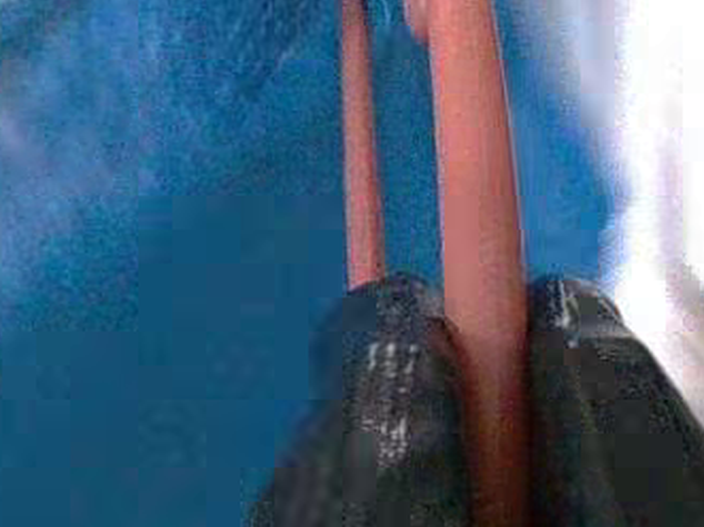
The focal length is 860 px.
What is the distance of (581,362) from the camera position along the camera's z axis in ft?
0.235

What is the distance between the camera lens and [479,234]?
3.33 inches

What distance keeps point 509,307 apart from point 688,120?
58.7cm

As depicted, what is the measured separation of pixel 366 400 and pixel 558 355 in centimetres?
1.8

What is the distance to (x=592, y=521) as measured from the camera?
6.0 centimetres

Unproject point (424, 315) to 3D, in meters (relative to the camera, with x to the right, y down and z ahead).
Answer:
(0.007, 0.005, 0.079)

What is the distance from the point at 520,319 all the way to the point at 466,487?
2.2 centimetres

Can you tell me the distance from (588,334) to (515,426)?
0.010 metres

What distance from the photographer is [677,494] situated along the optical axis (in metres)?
0.061

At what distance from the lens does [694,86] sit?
1.961 ft

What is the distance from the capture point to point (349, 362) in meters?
0.073

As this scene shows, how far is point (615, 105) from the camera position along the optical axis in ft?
2.092

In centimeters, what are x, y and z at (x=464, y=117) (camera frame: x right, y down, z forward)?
(1.2, -1.5, 9.1)

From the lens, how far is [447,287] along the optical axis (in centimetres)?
8.4

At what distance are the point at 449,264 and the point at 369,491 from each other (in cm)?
3.1

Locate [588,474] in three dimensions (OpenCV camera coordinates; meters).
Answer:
(0.017, 0.016, 0.062)

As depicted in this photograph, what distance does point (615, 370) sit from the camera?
7.0 cm
